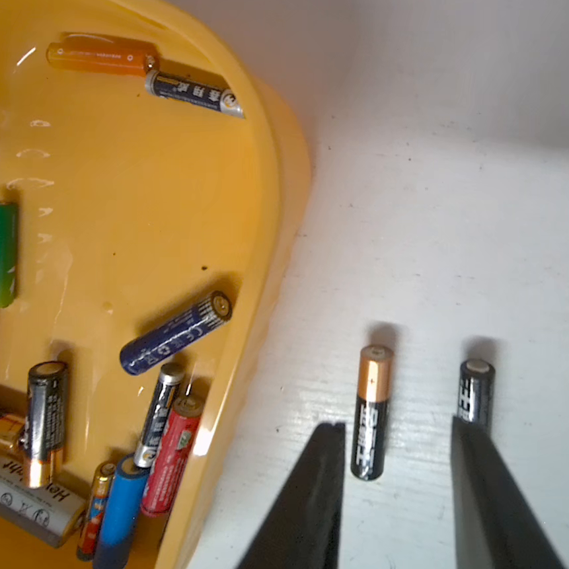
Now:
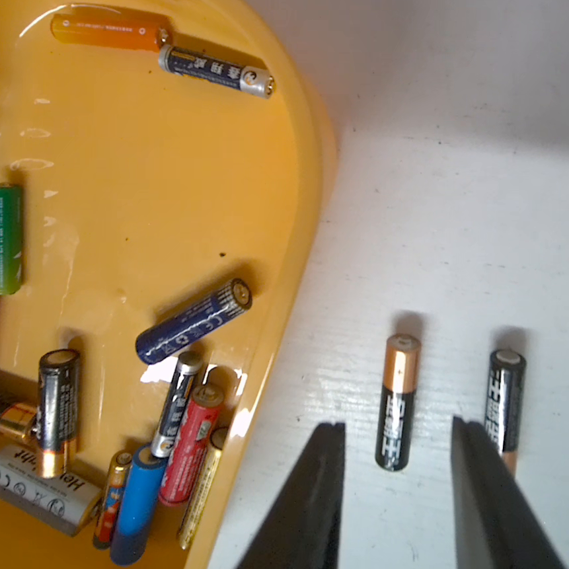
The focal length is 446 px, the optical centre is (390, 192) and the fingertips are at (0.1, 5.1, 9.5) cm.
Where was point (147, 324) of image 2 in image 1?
[131, 335]
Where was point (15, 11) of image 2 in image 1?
[13, 42]
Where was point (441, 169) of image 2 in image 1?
[412, 184]
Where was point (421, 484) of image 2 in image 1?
[398, 495]
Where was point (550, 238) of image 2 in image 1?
[517, 249]
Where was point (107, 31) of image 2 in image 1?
[98, 58]
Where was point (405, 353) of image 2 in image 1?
[377, 363]
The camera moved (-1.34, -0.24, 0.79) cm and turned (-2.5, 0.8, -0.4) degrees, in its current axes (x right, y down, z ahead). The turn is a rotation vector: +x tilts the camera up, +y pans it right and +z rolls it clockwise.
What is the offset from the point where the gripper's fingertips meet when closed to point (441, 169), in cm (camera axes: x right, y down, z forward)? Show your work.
Same point in image 1: (412, 184)
Lens distortion: small
Without the rotation = (412, 184) rotated by (2.5, -0.8, 0.4) degrees = (406, 165)
Disparity in x = 406 - 441 = -35 px
Pixels from centre = 406 - 390 = 16 px
Depth = (focal length * move right - pixels from centre * move ahead) / disparity = (446 * (-1.34) - 16 * 0.79) / (-35) = (-597.64 - 12.64) / (-35) = -610.28 / (-35) = 17.4 cm
Right of the camera = (x - centre x) * depth / focal length = (441 - 390) * 17.4 / 446 = 2.0 cm
Down from the camera = (y - centre y) * depth / focal length = (169 - 192) * 17.4 / 446 = -0.9 cm
From the fingertips = (right, down, depth) - fingertips = (2.0, -0.9, 17.4) - (0.1, 5.1, 9.5) = (1.9, -6.0, 7.9) cm
Would closing now pinch that exact spot? no
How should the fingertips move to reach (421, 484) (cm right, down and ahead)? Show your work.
Same point in image 1: (398, 495)
Lens distortion: small
Without the rotation = (398, 495) rotated by (2.5, -0.8, 0.4) degrees = (390, 467)
Disparity in x = 390 - 421 = -31 px
Pixels from centre = 390 - 390 = 0 px
Depth = (focal length * move right - pixels from centre * move ahead) / disparity = (446 * (-1.34) - 0 * 0.79) / (-31) = (-597.64 - 0) / (-31) = -597.64 / (-31) = 19.3 cm
Right of the camera ≈ 1.4 cm
Down from the camera ≈ 11.8 cm
From the fingertips = (right, down, depth) - fingertips = (1.4, 11.8, 19.3) - (0.1, 5.1, 9.5) = (1.3, 6.7, 9.8) cm
Would closing now pinch that exact spot? no
